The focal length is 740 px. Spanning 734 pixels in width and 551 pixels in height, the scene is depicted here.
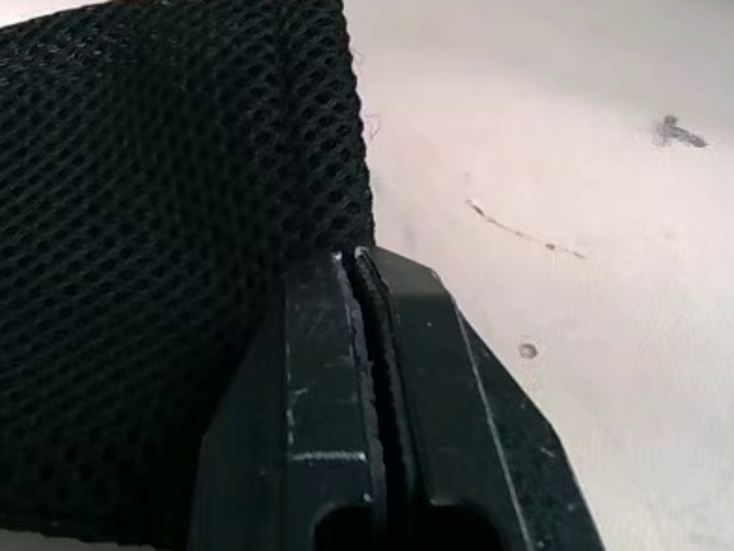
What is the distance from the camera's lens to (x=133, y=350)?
0.095m

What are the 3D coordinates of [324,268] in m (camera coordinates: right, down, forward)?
(-0.005, -0.001, 0.087)

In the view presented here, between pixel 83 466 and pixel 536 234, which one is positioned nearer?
pixel 83 466

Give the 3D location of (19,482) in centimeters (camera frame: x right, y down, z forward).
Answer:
(-4.0, 2.4, 8.3)

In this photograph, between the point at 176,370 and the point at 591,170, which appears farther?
the point at 591,170

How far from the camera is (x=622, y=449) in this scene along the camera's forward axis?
104 mm

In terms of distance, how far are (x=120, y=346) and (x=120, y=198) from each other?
0.028 metres

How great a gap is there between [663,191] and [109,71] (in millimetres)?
98

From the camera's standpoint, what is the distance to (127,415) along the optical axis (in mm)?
89

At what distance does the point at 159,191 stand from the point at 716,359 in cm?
8.4

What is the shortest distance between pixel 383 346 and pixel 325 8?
7.7 cm

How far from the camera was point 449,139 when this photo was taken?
131 millimetres

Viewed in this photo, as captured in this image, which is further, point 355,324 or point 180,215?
point 180,215

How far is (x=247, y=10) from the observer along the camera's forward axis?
127 mm

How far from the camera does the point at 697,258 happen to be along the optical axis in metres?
0.120

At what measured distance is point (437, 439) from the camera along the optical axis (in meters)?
0.063

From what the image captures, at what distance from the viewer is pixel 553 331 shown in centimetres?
11.3

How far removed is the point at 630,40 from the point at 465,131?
0.139 feet

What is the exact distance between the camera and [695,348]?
0.112 m

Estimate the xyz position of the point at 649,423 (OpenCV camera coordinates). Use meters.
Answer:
(0.037, 0.020, 0.106)
